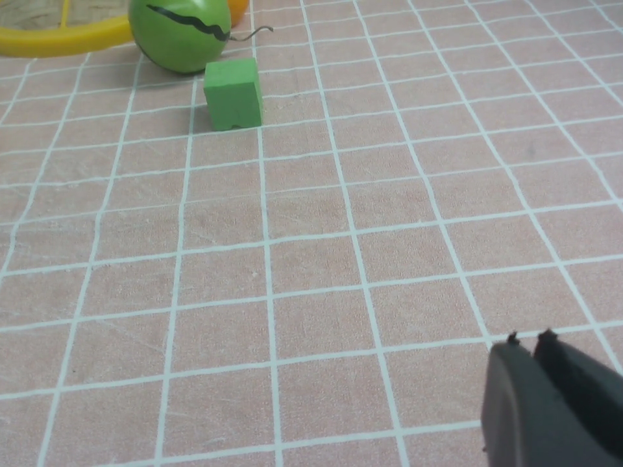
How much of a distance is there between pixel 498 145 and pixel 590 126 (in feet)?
0.204

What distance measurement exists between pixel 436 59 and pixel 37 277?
1.070 ft

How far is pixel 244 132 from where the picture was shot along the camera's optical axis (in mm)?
405

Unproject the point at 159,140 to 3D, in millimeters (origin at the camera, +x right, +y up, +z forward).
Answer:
(-105, 64, 406)

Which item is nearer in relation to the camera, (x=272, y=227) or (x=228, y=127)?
(x=272, y=227)

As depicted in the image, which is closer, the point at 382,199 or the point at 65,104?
the point at 382,199

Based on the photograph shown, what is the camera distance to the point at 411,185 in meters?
0.351

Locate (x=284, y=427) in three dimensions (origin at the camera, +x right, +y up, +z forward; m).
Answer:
(-0.011, -0.080, 0.242)

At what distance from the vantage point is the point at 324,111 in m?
0.418

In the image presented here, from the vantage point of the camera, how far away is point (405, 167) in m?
0.365

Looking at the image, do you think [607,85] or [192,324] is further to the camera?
[607,85]

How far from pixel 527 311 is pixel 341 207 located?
117 millimetres

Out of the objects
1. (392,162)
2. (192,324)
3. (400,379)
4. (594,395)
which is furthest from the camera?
(392,162)

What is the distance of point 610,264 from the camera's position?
0.296 m

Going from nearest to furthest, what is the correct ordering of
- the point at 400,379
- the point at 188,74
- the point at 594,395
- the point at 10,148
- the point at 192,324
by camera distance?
the point at 594,395 < the point at 400,379 < the point at 192,324 < the point at 10,148 < the point at 188,74

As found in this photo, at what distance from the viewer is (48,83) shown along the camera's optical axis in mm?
479

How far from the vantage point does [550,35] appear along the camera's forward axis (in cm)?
47.6

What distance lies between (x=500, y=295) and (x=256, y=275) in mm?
121

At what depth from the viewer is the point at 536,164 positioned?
1.175 feet

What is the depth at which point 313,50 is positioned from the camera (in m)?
0.488

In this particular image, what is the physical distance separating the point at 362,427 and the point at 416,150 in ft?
0.646

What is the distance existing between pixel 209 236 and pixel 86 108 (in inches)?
7.41

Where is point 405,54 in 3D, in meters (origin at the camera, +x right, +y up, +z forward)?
(0.074, 0.141, 0.471)
